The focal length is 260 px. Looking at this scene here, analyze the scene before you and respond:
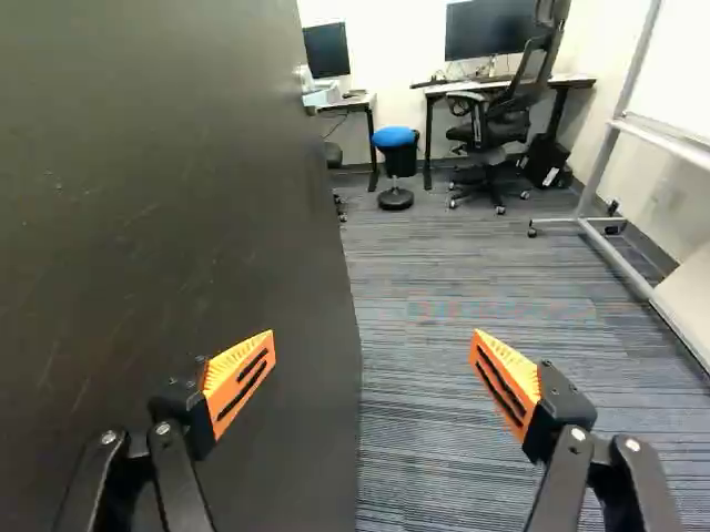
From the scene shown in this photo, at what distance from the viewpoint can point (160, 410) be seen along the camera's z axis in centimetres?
11.1

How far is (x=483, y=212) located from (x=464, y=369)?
1400mm

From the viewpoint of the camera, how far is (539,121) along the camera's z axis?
240.5cm

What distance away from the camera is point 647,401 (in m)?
0.91

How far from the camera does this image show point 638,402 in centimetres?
90.6

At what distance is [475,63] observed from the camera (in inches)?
87.52

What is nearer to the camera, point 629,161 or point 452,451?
point 452,451

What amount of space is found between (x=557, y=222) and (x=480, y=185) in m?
0.81

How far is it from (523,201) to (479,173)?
501 mm

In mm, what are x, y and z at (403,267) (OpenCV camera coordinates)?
(238, -64, 1635)

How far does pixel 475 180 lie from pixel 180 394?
103.05 inches

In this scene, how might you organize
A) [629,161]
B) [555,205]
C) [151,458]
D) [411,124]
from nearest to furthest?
[151,458] → [629,161] → [555,205] → [411,124]

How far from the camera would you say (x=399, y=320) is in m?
1.31

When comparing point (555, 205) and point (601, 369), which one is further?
point (555, 205)

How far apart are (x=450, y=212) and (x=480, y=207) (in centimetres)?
24.3

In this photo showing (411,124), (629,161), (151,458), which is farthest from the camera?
(411,124)

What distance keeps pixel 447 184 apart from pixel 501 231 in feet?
2.99

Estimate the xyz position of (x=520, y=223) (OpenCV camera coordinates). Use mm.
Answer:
(1106, -388, 1859)

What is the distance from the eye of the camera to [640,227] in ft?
4.89

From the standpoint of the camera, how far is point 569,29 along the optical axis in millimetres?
2030

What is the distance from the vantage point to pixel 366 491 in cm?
81.4

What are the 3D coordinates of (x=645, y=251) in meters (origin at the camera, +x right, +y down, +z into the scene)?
(1.585, -0.151, 1.450)

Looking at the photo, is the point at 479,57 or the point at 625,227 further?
the point at 479,57
